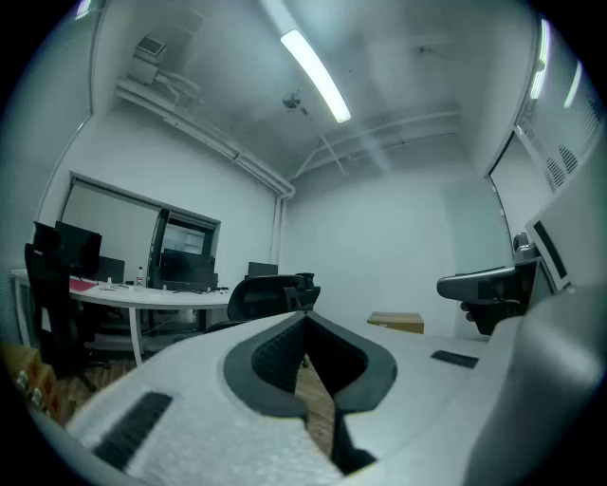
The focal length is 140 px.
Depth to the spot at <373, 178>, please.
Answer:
2.55 m.
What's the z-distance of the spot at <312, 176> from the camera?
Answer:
3.33 m.
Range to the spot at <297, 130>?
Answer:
2.47 m.
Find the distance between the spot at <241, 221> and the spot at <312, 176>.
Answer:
2.02 m.
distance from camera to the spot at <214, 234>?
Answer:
2.18 m.
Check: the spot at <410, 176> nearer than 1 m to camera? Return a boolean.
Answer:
False
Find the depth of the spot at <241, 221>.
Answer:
2.48 m.
